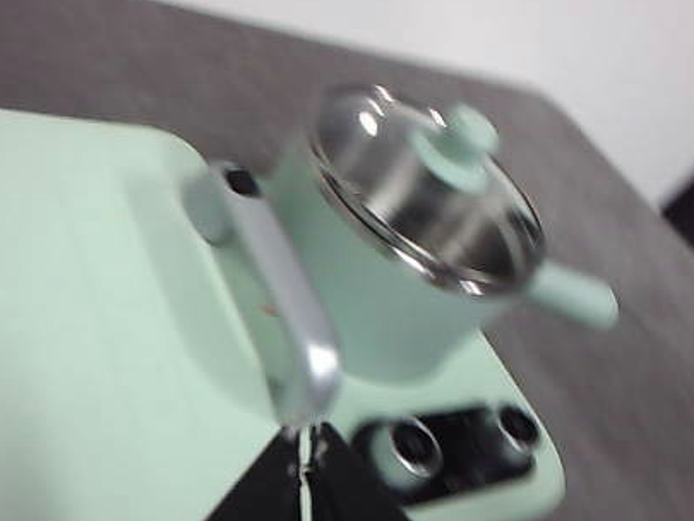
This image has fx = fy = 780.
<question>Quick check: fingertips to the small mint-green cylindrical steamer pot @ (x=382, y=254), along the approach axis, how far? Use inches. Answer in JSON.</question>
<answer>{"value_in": 9.6}</answer>
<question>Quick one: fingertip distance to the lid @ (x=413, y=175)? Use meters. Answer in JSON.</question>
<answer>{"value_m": 0.302}</answer>
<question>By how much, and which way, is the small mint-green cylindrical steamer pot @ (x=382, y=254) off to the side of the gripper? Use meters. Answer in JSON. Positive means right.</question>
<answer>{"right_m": 0.036}</answer>
